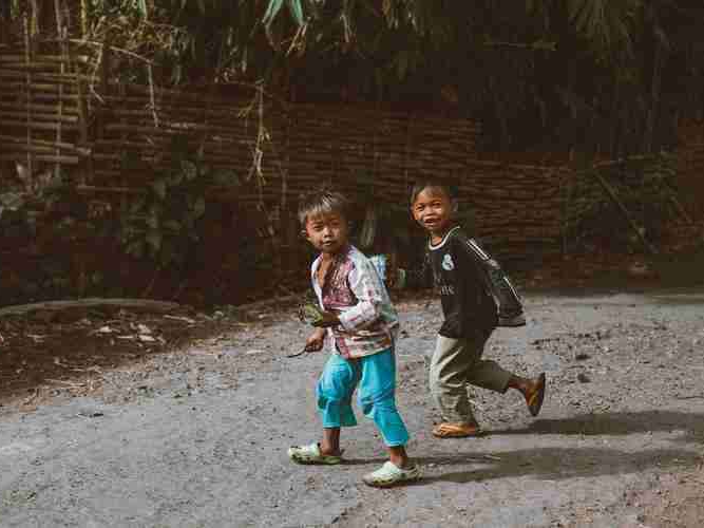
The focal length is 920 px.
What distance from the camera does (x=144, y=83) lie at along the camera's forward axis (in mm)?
7306

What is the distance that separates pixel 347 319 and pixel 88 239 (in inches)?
157

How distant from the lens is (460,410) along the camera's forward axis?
3780 mm

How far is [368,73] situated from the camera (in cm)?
767

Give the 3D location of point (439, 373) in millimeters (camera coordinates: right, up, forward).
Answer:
(358, -446, 3768)

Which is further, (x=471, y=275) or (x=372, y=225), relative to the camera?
(x=372, y=225)

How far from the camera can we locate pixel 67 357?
5474 mm

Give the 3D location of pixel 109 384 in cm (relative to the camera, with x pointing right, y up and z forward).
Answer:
(-127, -63, 488)

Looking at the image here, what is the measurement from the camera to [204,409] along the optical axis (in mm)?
4322

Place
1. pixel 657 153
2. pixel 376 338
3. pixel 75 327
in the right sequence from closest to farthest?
1. pixel 376 338
2. pixel 75 327
3. pixel 657 153

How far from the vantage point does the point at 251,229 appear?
7.40 meters

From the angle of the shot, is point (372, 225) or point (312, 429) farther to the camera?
point (372, 225)

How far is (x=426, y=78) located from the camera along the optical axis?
8.02m

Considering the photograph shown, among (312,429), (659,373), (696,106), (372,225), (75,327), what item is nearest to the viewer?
(312,429)

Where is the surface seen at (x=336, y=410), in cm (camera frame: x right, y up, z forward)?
(-6, -54, 344)

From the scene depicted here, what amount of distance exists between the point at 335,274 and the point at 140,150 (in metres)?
4.04

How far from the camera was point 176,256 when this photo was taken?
271 inches

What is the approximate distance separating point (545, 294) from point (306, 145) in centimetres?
227

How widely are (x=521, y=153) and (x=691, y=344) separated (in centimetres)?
397

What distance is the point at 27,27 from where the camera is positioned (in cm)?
760

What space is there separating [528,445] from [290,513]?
3.61 feet

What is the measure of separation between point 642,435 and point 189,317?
3699mm

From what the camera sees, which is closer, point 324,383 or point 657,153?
point 324,383
